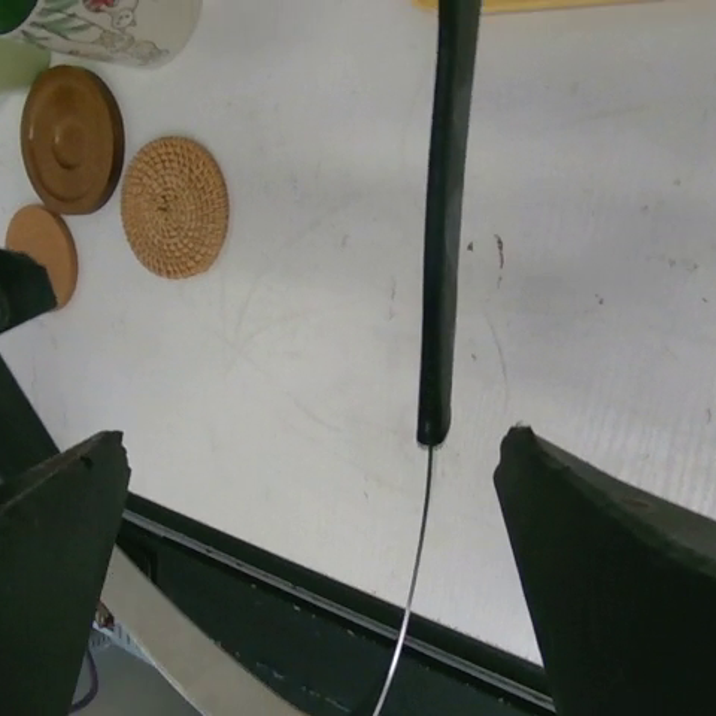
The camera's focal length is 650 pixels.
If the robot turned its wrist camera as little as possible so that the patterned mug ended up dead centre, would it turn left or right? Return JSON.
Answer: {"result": "left"}
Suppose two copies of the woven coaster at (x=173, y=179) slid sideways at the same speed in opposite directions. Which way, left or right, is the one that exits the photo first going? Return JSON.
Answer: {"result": "left"}
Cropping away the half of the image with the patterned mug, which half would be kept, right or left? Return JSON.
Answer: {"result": "right"}
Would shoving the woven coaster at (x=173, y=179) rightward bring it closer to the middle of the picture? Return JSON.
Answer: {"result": "yes"}
